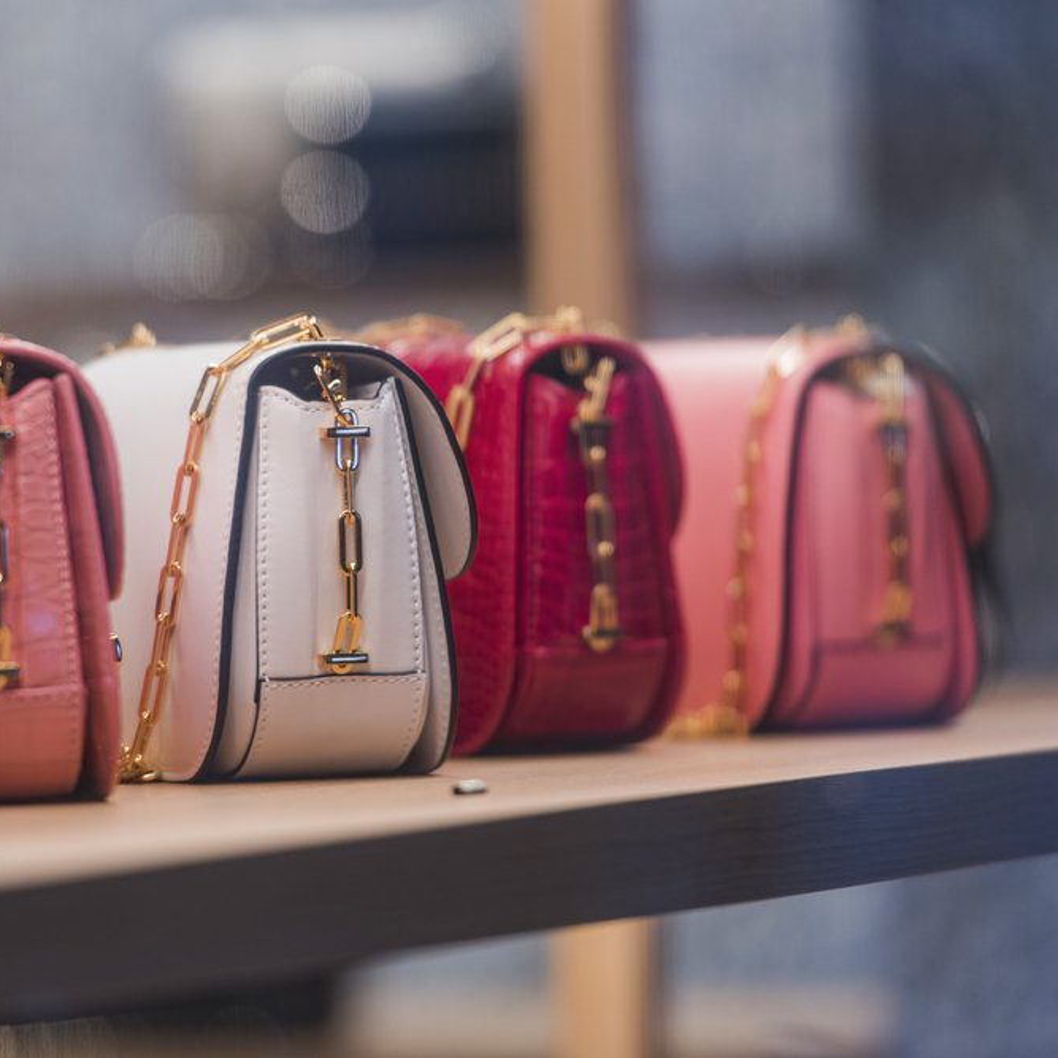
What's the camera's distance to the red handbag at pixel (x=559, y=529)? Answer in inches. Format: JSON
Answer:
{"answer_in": 35.6}
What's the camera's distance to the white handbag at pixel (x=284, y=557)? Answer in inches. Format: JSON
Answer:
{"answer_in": 32.8}
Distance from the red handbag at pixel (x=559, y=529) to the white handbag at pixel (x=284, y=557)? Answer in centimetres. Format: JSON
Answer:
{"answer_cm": 11.6}
